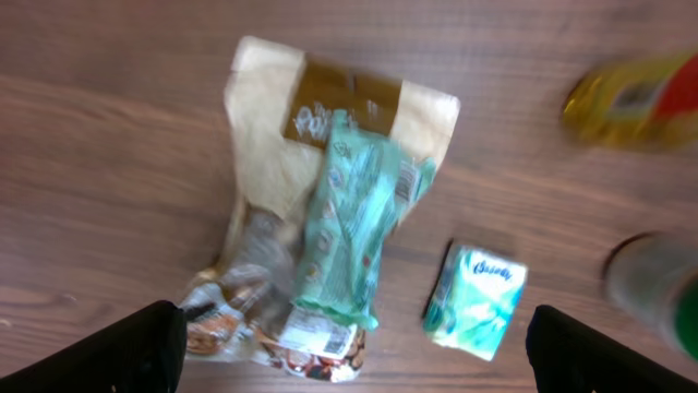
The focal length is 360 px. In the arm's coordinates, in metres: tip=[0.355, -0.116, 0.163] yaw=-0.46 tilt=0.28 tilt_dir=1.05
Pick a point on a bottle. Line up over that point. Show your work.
Bottle: pixel (650, 274)
Going straight down, the gripper lands at: (345, 221)
Error right in the image ≈ 0.207 m
Error up in the image ≈ -0.041 m
Image right, in the arm's axes = (cos(yaw), sin(yaw)) = (cos(-0.46), sin(-0.46)) = (0.896, -0.444)
Image up, in the arm's axes = (-sin(yaw), cos(yaw)) = (0.444, 0.896)
Move = error right * image right + error up * image up = 0.207 * (0.896, -0.444) + (-0.041) * (0.444, 0.896) = (0.167, -0.129) m
Target = tip + move = (0.355, -0.116) + (0.167, -0.129) = (0.522, -0.245) m
Length of the move = sqrt(0.167^2 + (-0.129)^2) = 0.211 m
Lined up to begin with (within 0.02 m)? 0.211 >= 0.02, so no
